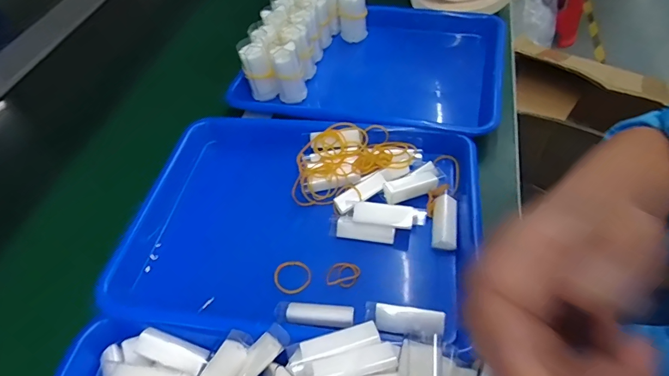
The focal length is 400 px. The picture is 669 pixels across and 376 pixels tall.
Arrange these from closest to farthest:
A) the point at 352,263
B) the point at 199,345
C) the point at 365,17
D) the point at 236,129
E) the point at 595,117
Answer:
1. the point at 199,345
2. the point at 352,263
3. the point at 236,129
4. the point at 365,17
5. the point at 595,117

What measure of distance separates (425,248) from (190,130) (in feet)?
0.981

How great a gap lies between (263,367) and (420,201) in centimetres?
20.9

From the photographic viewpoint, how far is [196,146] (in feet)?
1.527

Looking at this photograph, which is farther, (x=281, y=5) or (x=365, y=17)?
(x=365, y=17)

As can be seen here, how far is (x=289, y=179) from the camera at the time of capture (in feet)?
1.488

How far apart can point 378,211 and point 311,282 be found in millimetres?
90

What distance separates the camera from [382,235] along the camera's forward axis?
14.99 inches

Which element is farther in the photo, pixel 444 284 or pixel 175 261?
pixel 175 261

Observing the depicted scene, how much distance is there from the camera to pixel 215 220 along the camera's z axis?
1.444 ft

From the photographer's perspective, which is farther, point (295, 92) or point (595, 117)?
point (595, 117)

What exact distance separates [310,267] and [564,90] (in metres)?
0.667

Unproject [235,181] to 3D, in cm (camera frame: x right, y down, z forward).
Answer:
(-11.3, -0.7, 46.0)

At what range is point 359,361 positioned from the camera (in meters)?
0.266

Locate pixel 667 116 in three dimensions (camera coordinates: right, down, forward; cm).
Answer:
(24.3, -5.2, 29.5)

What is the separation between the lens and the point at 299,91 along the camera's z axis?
0.514m

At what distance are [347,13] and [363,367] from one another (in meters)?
0.462

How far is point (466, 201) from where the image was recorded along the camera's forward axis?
0.392 metres

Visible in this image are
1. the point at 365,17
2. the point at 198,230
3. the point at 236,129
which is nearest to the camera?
the point at 198,230

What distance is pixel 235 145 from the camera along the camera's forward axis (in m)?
0.472

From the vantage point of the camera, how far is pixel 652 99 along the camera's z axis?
70.1cm

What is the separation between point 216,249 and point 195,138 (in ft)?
0.447

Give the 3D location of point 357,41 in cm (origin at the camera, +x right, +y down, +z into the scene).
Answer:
(3.3, -21.6, 59.4)
